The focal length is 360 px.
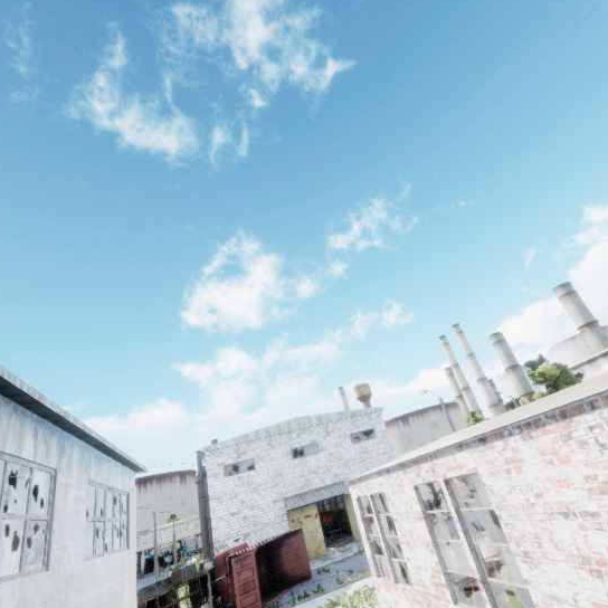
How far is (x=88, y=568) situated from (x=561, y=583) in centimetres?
1193

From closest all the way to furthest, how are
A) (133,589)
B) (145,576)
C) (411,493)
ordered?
(411,493)
(133,589)
(145,576)

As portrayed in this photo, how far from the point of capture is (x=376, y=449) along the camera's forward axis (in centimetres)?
3715

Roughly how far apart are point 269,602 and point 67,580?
673 inches

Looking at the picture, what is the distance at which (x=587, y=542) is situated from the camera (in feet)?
19.8

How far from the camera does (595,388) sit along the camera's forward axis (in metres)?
6.42

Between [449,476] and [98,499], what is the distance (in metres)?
15.5

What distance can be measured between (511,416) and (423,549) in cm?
545

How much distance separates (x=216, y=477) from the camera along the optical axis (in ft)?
110

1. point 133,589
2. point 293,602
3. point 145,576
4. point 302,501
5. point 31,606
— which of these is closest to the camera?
point 31,606

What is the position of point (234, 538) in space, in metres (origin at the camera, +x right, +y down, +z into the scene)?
(-5.82, 20.12, 31.46)

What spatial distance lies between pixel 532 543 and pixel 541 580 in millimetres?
689

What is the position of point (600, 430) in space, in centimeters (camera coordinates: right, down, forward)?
(486, 208, 559)

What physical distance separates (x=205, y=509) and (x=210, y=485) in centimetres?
1033

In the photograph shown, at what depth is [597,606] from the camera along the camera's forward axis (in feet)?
19.7

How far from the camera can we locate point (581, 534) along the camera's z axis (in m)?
6.12

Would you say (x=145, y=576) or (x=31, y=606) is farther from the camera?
(x=145, y=576)

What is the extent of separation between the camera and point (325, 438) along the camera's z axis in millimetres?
36887

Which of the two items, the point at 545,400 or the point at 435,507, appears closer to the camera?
the point at 545,400

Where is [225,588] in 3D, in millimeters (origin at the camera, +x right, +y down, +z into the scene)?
(-5214, 19349, 25002)

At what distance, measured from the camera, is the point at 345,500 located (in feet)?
112

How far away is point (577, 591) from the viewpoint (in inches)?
249

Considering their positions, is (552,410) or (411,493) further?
(411,493)
